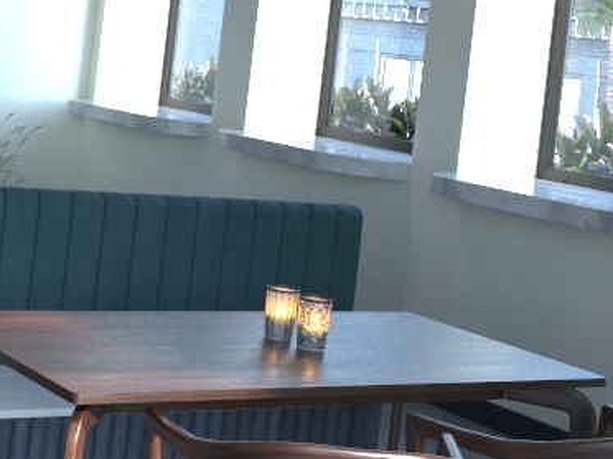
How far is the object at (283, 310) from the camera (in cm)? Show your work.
Edges: (283, 285), (276, 342)
Physical size: about 13.6 cm
Apparent size = sqrt((283 - 276)^2 + (342 - 285)^2) = 57 px
Focal length: about 1460 px
Depth = focal length * physical size / apparent size = 1460 * 13.6 / 57 = 348.4 cm
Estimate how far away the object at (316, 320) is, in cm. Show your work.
Edges: (316, 295), (308, 352)
Physical size: about 13.3 cm
Apparent size = sqrt((316 - 308)^2 + (352 - 295)^2) = 58 px
Depth = focal length * physical size / apparent size = 1460 * 13.3 / 58 = 334.8 cm
